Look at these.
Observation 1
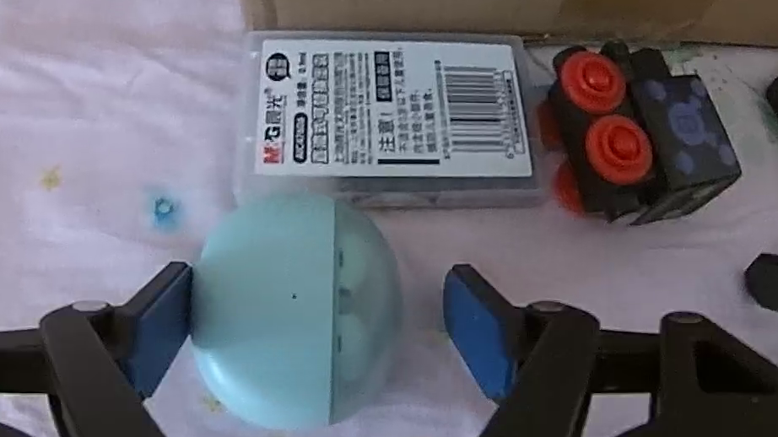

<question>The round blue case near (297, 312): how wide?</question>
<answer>0.047m</answer>
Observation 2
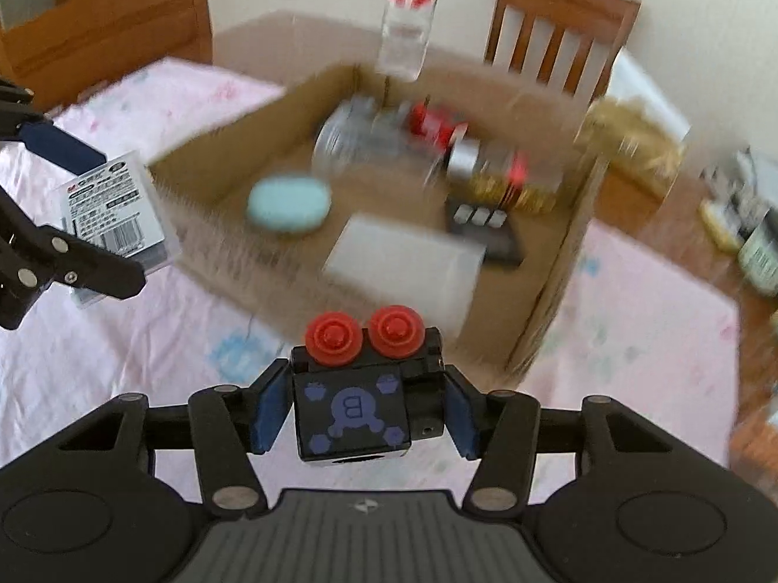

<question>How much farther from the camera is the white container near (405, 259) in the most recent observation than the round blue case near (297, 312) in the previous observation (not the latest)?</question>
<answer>0.108m</answer>
